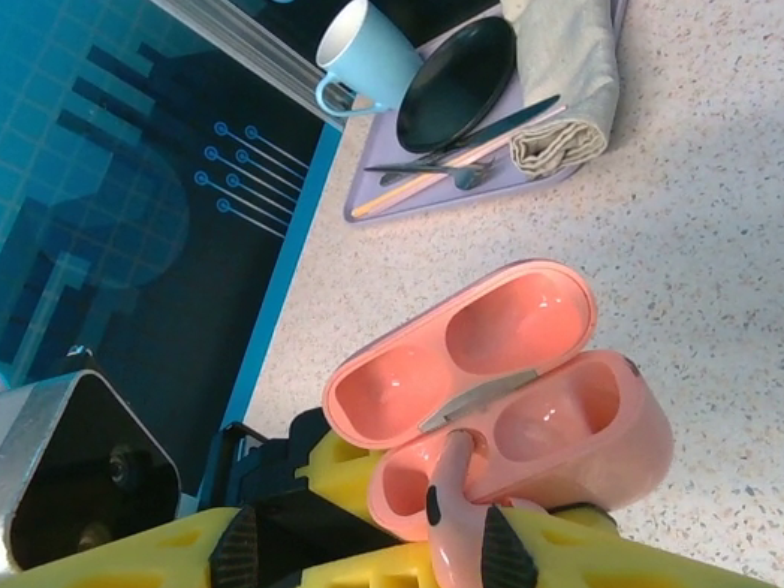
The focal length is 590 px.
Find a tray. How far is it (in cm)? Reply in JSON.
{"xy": [382, 148], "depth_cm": 66.4}
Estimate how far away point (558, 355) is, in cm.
11.3
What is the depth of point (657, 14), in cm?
43.9
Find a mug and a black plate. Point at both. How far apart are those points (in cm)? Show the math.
Mug: at (365, 53), depth: about 60.6 cm
Black plate: at (463, 81), depth: about 57.2 cm
Gap across the image: about 10.4 cm
Depth gap = 60.6 - 57.2 = 3.4 cm
Straight-line distance = sqrt(gap across the image^2 + depth gap^2) = sqrt(10.4^2 + 3.4^2) = 10.9 cm
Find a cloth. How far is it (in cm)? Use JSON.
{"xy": [555, 0], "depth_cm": 48.4}
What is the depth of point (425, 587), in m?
0.112
